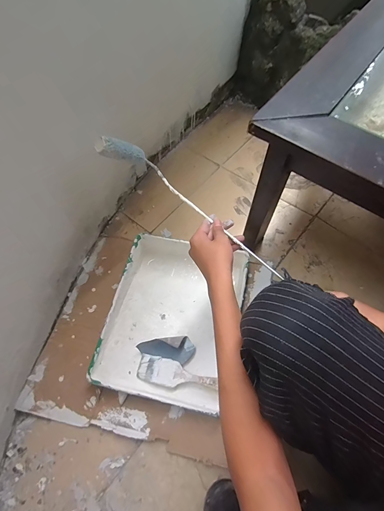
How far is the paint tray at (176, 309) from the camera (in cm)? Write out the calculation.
Edges: (185, 240), (151, 399)
Actual size ≈ 37.3 cm
Size in the image = √((185 − 151)² + (399 − 240)²) = 163 px
Focal length ≈ 290 px
Depth = focal length × actual size ÷ size in the image = 290 × 37.3 ÷ 163 = 66.4 cm
